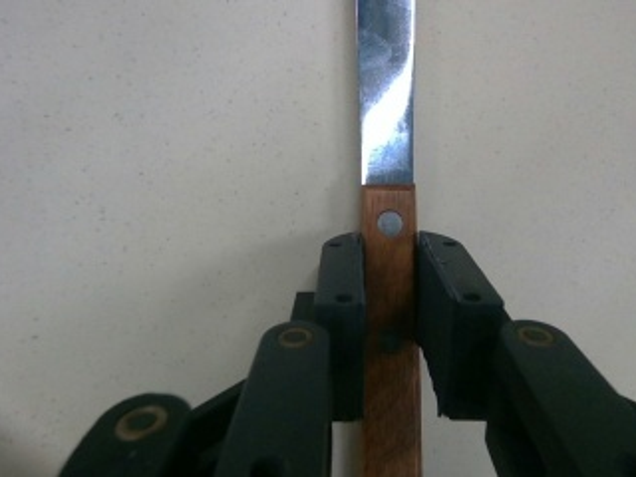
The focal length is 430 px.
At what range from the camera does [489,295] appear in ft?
0.230

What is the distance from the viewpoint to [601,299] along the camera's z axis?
0.435 ft

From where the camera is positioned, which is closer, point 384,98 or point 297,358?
point 297,358

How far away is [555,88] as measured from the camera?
131mm

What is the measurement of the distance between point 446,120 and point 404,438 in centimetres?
8.6

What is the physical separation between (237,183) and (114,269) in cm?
3.5

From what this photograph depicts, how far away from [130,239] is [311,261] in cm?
4.4

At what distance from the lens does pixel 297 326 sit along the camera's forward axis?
7.1 cm

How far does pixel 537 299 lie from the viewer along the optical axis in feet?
0.419

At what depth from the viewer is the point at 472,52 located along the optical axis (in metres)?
0.125

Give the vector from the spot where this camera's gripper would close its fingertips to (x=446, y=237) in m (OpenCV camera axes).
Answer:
(0.008, -0.008, -0.021)

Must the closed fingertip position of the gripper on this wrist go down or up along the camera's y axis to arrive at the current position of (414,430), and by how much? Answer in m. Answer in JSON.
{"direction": "down", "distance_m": 0.035}

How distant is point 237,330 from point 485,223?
0.252 feet

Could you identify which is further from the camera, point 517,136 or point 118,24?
point 517,136

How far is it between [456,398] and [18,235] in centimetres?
9.9

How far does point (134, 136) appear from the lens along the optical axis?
0.351 ft

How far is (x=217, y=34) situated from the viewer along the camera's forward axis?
11.2cm

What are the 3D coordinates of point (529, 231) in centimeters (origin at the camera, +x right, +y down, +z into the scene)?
(6.5, -0.2, 12.8)

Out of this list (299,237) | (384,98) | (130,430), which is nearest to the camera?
(130,430)

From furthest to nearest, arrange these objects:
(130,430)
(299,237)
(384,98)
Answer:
(299,237) > (384,98) > (130,430)

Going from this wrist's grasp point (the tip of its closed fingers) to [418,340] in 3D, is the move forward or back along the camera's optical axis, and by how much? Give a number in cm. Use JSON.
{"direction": "back", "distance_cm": 2.2}

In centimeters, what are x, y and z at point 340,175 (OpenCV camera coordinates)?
(0.6, -1.7, 11.7)

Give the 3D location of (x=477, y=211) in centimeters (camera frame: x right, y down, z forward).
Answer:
(4.8, -0.8, 12.4)

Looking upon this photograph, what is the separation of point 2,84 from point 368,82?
82 mm

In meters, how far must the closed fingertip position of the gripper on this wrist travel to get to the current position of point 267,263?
0.032

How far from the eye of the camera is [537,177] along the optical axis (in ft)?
0.422

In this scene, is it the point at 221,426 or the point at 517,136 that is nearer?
the point at 221,426
